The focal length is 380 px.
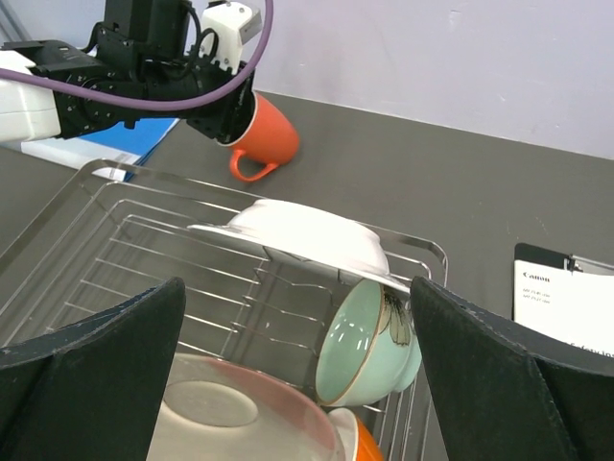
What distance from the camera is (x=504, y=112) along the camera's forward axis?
1.863 feet

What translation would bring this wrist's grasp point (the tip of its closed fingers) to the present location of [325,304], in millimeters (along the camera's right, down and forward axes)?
(26, 63, 291)

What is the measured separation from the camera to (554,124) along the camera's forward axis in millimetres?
558

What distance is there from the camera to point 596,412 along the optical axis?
5.5 centimetres

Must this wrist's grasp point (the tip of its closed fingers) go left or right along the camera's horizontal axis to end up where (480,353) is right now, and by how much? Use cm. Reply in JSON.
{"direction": "right", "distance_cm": 4.6}

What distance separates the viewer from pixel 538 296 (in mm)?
441

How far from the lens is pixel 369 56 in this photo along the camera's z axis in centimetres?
56.0

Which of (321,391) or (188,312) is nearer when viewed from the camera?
(321,391)

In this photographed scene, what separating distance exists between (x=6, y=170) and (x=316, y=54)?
1.648ft

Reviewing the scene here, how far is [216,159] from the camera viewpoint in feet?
1.872

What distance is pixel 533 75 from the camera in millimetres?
512

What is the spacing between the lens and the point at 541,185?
21.40 inches

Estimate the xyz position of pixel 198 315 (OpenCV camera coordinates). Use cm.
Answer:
(-12.5, 9.4, 43.3)

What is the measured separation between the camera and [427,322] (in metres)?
0.130

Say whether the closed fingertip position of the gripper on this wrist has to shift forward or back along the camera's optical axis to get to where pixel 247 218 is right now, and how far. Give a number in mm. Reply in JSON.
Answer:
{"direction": "forward", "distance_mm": 143}

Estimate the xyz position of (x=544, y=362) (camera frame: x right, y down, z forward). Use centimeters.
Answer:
(4.4, 2.4, 6.9)

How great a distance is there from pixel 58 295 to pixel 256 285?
0.781ft

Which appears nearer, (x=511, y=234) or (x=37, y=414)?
(x=37, y=414)

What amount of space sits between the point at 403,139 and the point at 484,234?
7.79 inches

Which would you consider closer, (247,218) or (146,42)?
(247,218)

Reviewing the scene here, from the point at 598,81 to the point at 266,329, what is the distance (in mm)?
538

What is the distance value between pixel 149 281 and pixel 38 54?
25.8 cm

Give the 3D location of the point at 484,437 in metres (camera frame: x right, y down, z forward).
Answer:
(0.042, 0.049, 0.089)

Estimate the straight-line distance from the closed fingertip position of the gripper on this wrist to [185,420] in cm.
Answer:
15.0

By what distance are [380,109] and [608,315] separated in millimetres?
424

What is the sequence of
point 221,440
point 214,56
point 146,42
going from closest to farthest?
point 221,440
point 146,42
point 214,56

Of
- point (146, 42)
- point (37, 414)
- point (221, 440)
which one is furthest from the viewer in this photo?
point (146, 42)
